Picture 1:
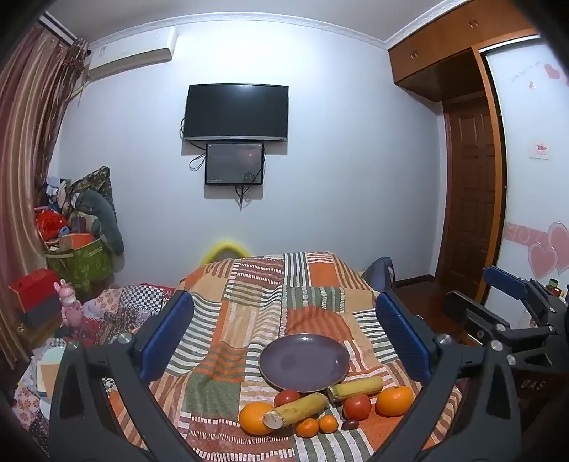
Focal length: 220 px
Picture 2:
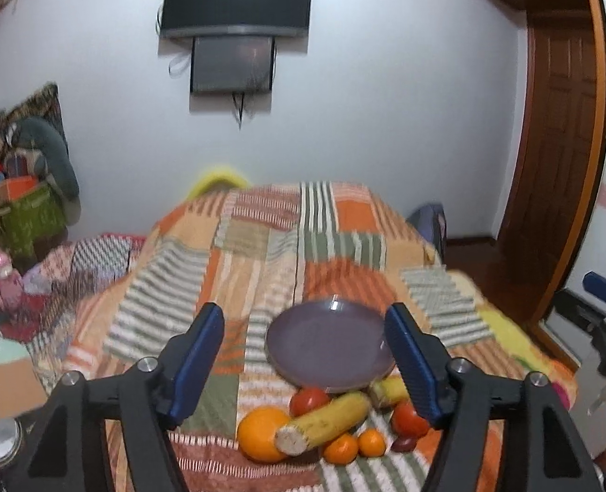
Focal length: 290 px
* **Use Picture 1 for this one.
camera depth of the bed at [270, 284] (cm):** 76
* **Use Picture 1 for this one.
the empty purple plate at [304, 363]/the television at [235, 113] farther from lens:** television
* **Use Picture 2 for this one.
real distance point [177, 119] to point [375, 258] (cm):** 118
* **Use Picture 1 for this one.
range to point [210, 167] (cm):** 135
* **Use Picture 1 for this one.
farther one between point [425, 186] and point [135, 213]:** point [425, 186]
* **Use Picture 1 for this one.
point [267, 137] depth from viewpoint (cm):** 139
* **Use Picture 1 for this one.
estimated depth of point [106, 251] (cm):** 121
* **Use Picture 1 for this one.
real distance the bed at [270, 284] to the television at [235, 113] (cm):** 117
